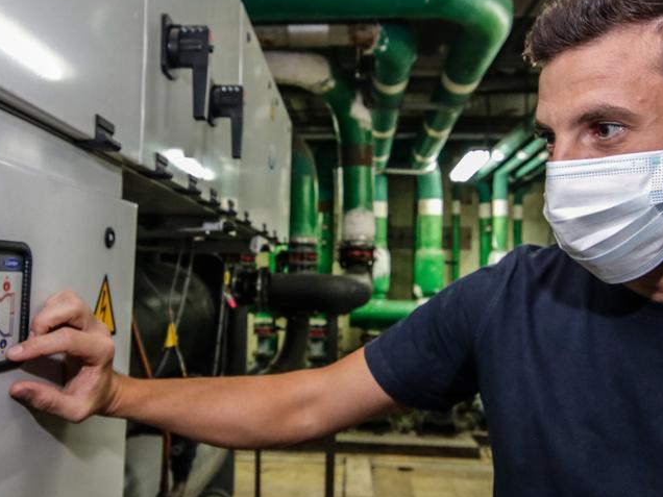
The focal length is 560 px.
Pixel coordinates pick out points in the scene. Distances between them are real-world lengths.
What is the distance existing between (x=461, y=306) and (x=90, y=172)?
1.88 feet

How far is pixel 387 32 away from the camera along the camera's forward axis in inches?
92.2

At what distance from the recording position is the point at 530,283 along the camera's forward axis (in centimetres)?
86

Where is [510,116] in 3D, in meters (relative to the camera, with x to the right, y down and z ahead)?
(1.43, -1.06, 4.58)

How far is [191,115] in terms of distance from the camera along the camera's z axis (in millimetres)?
1018

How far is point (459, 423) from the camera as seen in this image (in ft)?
13.5

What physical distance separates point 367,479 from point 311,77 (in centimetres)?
227

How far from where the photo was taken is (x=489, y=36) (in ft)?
7.08

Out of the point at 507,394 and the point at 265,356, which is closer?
the point at 507,394

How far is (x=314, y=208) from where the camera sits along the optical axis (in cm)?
312

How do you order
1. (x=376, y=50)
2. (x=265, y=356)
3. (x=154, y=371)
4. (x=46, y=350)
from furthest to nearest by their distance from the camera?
(x=265, y=356) > (x=376, y=50) > (x=154, y=371) > (x=46, y=350)

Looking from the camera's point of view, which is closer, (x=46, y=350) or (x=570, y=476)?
(x=46, y=350)

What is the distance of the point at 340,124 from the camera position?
308cm

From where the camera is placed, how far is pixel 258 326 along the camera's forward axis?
4.17 meters

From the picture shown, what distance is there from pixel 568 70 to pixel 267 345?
3.88 metres

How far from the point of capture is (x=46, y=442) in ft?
1.91

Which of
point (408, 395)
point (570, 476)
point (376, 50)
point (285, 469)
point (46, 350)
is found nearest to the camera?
point (46, 350)

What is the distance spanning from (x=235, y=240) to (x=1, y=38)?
1.22 metres

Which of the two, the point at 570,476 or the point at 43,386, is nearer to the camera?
the point at 43,386

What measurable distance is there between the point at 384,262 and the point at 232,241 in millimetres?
2801

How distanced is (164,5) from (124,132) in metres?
0.26

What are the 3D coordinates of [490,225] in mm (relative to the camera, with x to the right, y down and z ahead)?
(1502, -214, 5389)

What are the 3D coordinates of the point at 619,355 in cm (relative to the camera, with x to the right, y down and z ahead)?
(37, 14, 73)
